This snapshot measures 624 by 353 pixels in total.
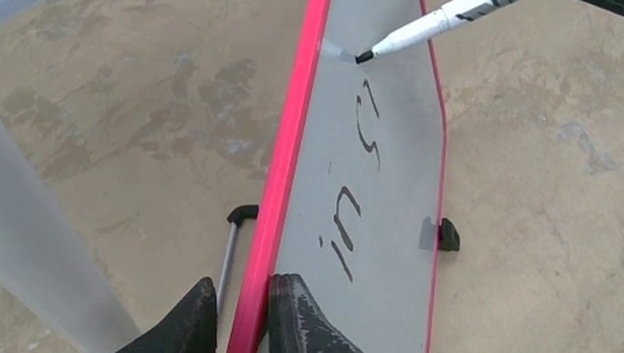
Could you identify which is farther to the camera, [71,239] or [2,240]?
[71,239]

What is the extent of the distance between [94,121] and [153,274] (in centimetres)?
14.5

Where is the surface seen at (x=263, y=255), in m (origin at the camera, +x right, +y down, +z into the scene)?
(-0.012, 0.020, 0.144)

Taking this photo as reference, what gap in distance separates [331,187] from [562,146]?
14.72 inches

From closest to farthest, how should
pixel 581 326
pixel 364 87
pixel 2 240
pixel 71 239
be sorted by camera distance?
pixel 2 240 < pixel 71 239 < pixel 364 87 < pixel 581 326

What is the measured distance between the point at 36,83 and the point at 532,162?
0.425m

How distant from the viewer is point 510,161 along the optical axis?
49.4 cm

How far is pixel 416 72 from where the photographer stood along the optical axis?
342mm

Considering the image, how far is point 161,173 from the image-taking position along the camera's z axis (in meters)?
0.460

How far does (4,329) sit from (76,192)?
0.112 m

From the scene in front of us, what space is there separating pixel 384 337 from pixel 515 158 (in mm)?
284

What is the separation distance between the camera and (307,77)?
0.171 m

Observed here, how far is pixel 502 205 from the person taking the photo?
1.554ft

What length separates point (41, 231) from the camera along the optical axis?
0.143 m

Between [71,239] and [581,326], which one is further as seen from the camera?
[581,326]

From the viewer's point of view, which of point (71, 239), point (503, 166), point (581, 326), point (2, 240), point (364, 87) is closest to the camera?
point (2, 240)

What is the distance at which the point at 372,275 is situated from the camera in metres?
0.245

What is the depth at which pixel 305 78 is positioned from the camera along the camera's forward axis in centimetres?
17.1

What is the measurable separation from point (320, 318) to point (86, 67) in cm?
45.1

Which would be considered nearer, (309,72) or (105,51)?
(309,72)

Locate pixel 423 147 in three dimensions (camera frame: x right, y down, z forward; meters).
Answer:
(0.068, -0.018, 0.367)

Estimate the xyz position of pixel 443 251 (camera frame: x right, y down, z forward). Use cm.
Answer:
(9.9, 5.7, 45.0)

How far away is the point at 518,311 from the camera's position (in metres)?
0.433
